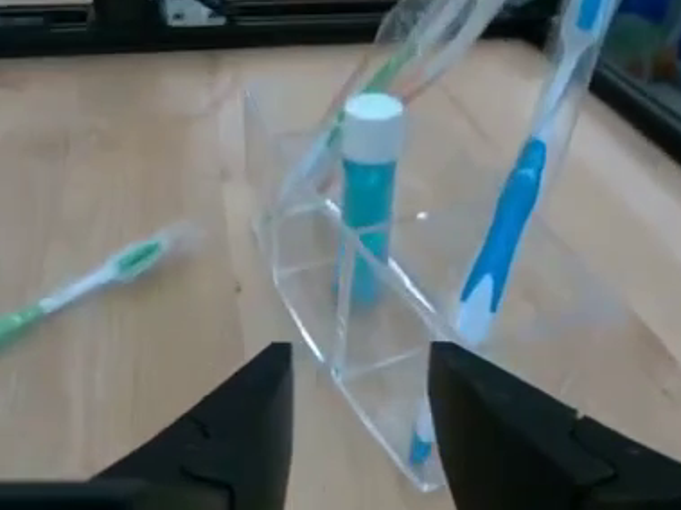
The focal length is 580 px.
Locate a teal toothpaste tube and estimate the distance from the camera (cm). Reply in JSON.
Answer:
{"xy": [365, 173], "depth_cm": 22.8}

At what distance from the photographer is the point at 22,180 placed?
1.094 ft

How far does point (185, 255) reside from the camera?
0.29 meters

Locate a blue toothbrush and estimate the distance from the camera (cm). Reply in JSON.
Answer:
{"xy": [518, 209], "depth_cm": 20.0}

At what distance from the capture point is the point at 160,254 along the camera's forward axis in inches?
11.14

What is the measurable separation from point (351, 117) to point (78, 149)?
0.22 meters

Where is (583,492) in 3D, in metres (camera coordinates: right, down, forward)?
(0.024, 0.024, 0.059)

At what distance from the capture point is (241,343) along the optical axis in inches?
9.94

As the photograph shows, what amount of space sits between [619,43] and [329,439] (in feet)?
9.58

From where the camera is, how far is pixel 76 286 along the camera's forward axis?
268mm

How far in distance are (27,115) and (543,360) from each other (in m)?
0.36

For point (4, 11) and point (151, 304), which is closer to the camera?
point (151, 304)

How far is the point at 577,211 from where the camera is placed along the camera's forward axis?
0.35 m

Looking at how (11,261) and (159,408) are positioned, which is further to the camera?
(11,261)

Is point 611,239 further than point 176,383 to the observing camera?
Yes

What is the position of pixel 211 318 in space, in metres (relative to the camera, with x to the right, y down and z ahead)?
(-0.060, 0.029, 0.263)

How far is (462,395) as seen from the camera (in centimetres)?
8.9

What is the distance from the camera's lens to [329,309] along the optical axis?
273 mm

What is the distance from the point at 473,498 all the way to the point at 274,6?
52.4 centimetres
